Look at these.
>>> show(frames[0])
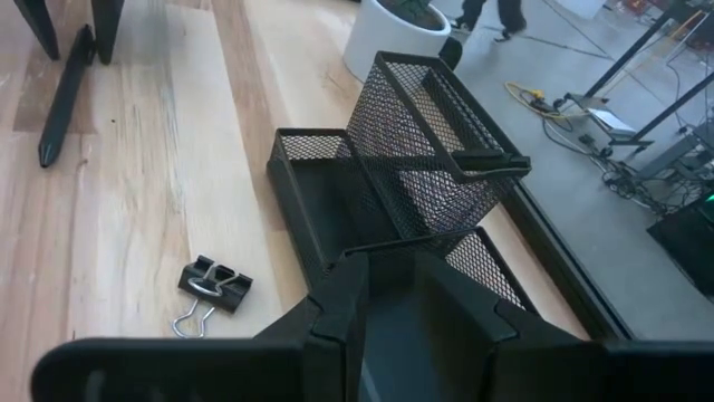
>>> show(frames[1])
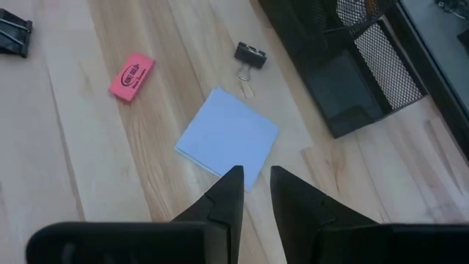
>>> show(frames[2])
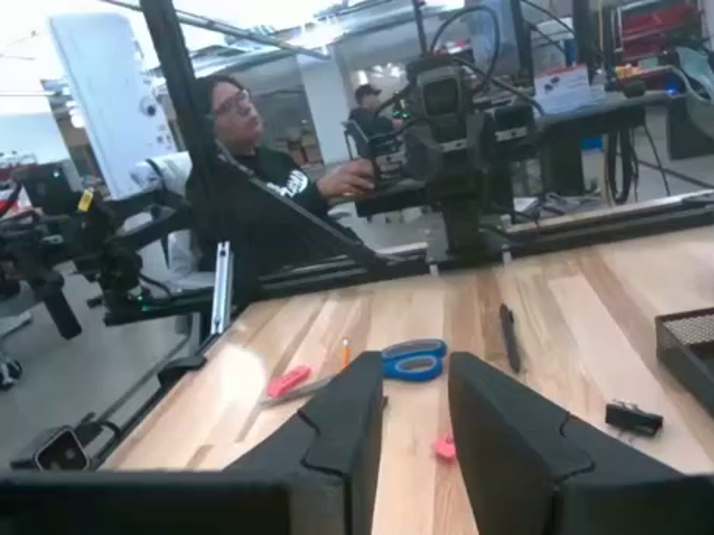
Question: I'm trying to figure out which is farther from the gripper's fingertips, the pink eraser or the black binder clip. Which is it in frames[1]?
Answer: The black binder clip.

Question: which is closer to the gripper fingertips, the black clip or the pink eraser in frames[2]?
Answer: The black clip.

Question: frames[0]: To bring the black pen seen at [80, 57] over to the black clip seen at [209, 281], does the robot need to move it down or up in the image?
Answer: Down.

